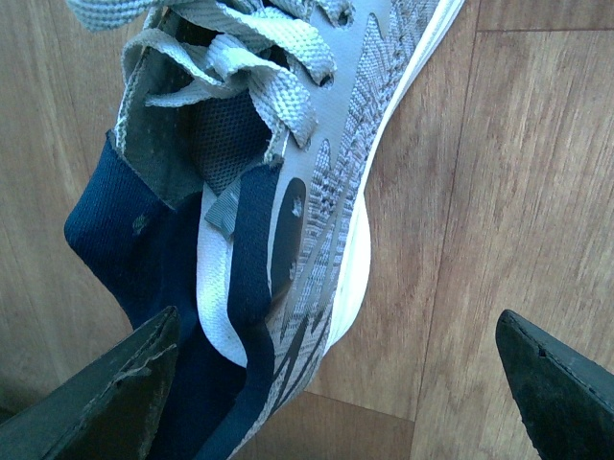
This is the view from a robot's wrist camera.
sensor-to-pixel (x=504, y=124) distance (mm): 148
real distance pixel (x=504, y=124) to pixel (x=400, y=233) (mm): 63
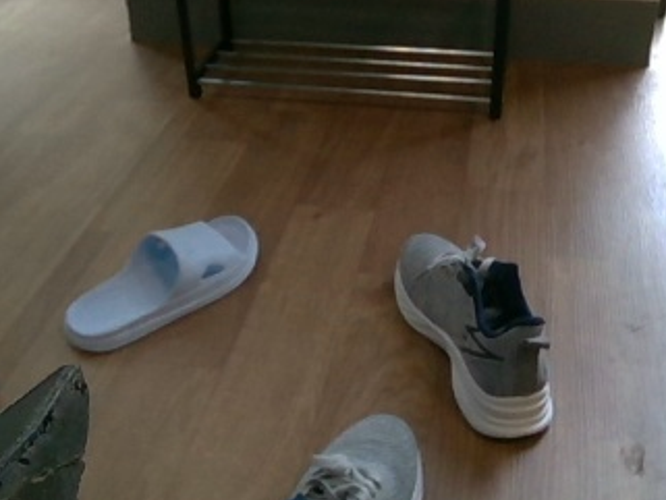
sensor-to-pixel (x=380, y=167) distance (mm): 1192
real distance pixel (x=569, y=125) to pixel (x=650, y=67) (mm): 301
